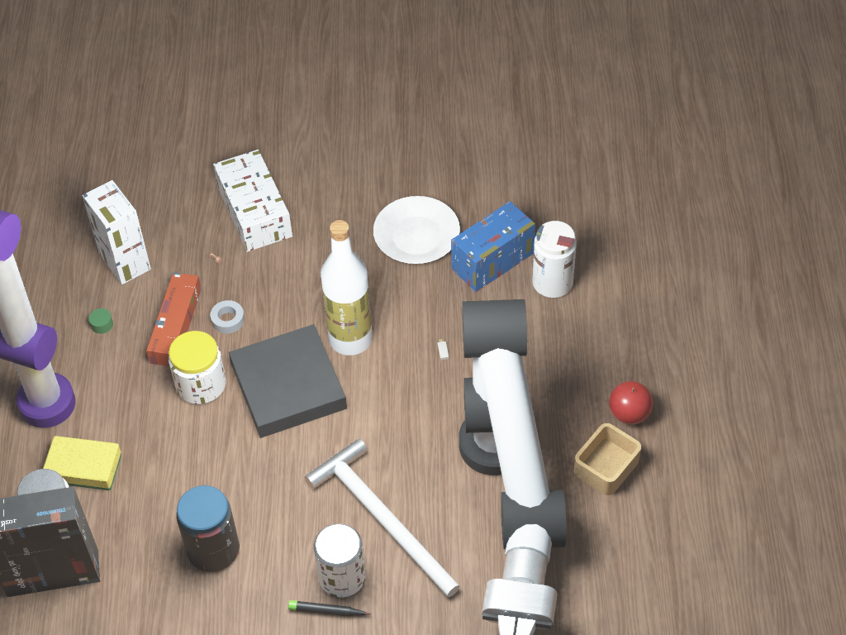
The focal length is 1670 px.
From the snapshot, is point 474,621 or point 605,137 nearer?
point 474,621

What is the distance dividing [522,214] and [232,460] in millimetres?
665

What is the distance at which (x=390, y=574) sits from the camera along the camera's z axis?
261.2 centimetres

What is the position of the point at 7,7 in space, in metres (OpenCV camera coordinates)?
(-0.844, -0.627, 3.379)

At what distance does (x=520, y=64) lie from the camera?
3.253m

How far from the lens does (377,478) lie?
2.714 metres

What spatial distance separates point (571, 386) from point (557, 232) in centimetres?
26.2

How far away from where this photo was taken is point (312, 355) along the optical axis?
281.3 centimetres

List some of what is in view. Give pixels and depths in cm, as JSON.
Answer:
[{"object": "cylinder", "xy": [101, 321], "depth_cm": 288.6}, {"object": "box", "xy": [116, 231], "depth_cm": 285.2}]

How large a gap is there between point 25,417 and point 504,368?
0.828 metres

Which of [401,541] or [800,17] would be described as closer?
[401,541]

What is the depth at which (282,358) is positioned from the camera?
2812 millimetres

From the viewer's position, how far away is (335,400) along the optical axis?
9.055ft

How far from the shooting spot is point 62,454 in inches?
106.94

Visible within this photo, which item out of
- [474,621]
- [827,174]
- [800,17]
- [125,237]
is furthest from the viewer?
[800,17]

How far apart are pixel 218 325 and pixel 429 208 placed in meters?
0.447

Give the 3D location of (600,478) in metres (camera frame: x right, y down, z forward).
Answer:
(0.283, 0.256, 2.657)

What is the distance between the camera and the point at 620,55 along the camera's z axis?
3.259 metres
